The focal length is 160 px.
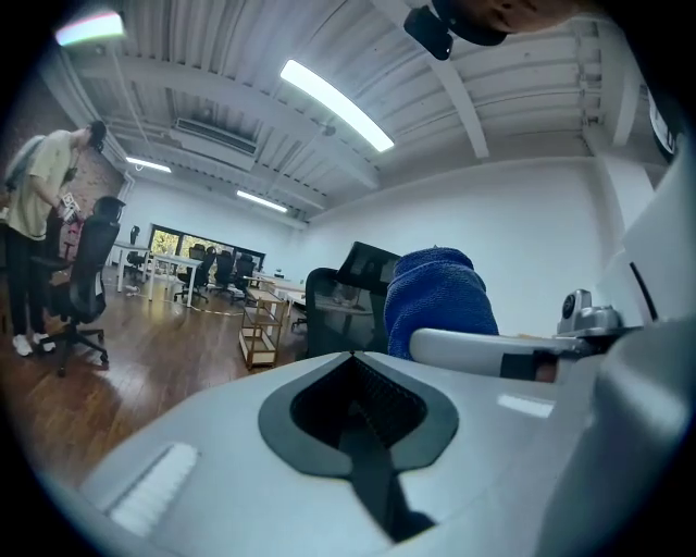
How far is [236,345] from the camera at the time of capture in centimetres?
161.2

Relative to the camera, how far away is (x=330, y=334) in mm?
537

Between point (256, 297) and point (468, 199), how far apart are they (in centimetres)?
252.1

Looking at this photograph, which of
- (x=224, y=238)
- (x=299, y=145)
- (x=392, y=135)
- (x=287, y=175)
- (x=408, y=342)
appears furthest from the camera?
(x=224, y=238)

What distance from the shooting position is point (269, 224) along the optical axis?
447.7 cm

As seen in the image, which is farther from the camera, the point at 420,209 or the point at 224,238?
the point at 224,238

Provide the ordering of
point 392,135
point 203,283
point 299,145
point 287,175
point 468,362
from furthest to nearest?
point 287,175, point 203,283, point 299,145, point 392,135, point 468,362

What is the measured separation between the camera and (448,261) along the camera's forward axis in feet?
0.393

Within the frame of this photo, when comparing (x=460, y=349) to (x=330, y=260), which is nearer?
(x=460, y=349)

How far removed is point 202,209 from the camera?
3320 mm

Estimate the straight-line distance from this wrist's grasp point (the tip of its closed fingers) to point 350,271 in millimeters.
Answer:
455

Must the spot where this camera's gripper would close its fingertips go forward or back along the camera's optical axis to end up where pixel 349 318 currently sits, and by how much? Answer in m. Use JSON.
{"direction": "forward", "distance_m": 0.469}

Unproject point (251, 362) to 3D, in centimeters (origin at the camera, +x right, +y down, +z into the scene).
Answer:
(-89.2, 82.6, 128.0)

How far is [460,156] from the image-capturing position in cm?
157.6

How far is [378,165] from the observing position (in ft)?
8.069

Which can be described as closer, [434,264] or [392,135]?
[434,264]

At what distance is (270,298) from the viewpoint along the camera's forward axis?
149.1 cm

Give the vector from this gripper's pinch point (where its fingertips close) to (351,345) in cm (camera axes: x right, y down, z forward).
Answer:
(0.5, 20.5, 45.2)

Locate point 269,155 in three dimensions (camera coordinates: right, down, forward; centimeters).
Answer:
(-150.4, -226.0, 254.2)

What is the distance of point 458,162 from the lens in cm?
160.2

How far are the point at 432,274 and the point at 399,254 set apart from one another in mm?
2221

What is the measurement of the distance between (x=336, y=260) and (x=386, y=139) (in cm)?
231.1

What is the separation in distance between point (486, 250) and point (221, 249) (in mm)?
5483

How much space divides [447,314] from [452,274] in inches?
1.20

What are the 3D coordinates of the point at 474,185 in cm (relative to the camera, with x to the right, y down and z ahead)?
(150.5, -105.3, 153.0)

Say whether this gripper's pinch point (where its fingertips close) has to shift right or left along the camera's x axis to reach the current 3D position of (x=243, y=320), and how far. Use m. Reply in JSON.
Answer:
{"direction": "left", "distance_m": 1.323}

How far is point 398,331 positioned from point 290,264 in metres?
5.135
